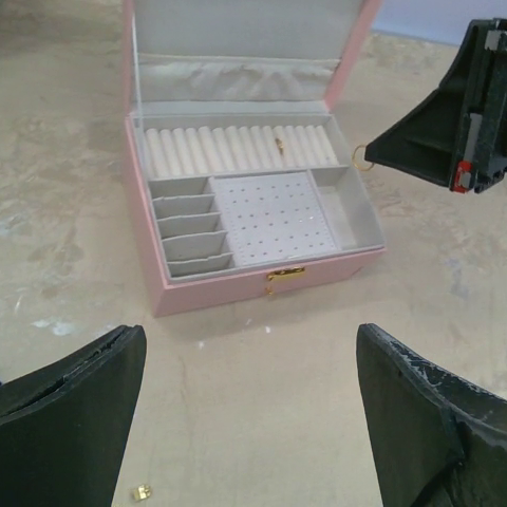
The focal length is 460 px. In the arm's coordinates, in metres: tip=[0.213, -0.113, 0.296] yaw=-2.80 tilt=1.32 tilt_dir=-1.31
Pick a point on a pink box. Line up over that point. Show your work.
Pink box: pixel (255, 221)
Going straight down, the gripper lands at: (151, 431)
Error right in the picture ≈ 0.064 m
Error up in the picture ≈ 0.180 m
Picture right, in the arm's axes = (cos(yaw), sin(yaw)) = (cos(-2.80), sin(-2.80)) = (-0.942, -0.335)
Picture up, in the arm's axes = (-sin(yaw), cos(yaw)) = (0.335, -0.942)
Move = error right × picture right + error up × picture up = 0.064 × (-0.942, -0.335) + 0.180 × (0.335, -0.942) = (0.000, -0.191) m
Target = tip + move = (0.213, -0.113) + (0.000, -0.191) = (0.213, -0.304) m
Length of the move = √(0.000² + (-0.191)²) = 0.191 m
Already lined up (within 0.02 m)? 0.191 ≥ 0.02, so no
